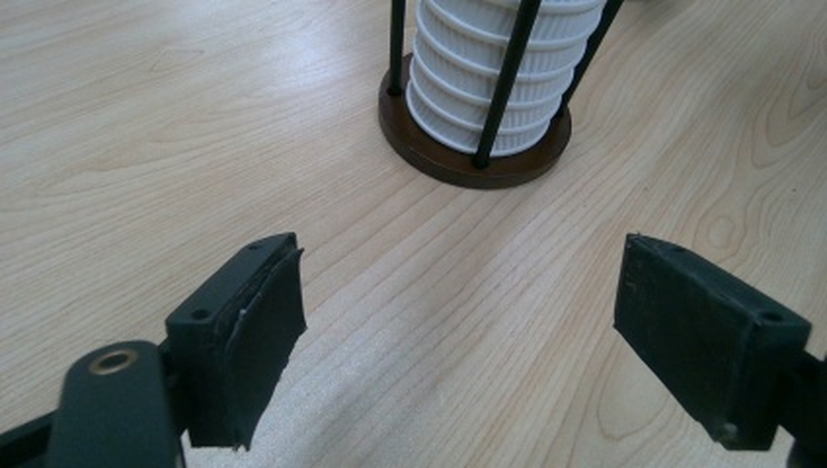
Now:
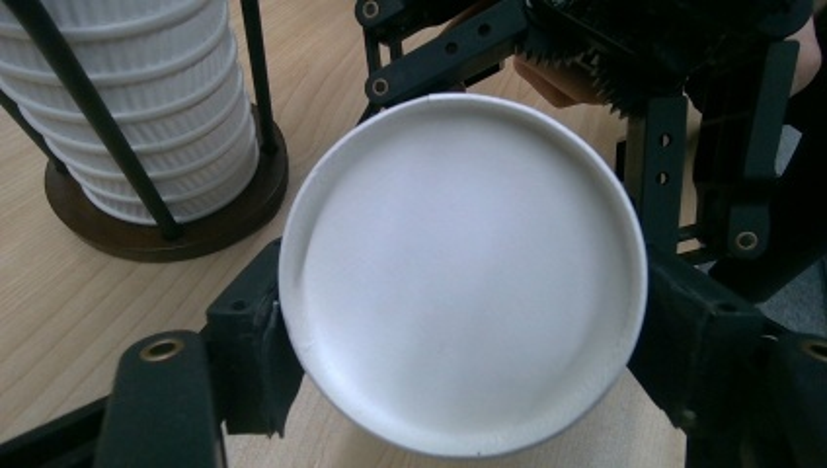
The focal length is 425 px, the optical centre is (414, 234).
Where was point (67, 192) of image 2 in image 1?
[394, 110]
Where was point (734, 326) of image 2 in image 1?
on the gripper
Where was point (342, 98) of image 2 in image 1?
[609, 84]
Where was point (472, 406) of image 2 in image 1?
out of view
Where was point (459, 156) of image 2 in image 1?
out of view
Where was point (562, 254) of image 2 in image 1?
out of view
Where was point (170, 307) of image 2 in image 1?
[466, 224]
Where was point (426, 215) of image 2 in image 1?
out of view
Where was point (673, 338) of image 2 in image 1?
on the gripper
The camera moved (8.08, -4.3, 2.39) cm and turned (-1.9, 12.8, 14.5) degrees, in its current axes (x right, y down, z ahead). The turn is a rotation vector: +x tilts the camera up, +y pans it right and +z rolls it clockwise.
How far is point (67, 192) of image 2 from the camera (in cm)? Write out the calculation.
In image 1: (394, 110)
Lens distortion: small
Without the rotation = (394, 110) rotated by (1.9, -12.8, -14.5) degrees = (262, 111)
Parallax in x = 262 - 67 = 195 px
Pixels from centre = 262 - 414 = -152 px
Depth = (focal length * move right - pixels from centre * move ahead) / parallax = (425 * 8.08 - (-152) * 2.39) / 195 = (3434 - (-363.28)) / 195 = 3797.28 / 195 = 19.5 cm
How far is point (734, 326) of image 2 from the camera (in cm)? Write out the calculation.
In image 1: it moves with the camera, so can't triangulate
Depth ~ 6.5 cm
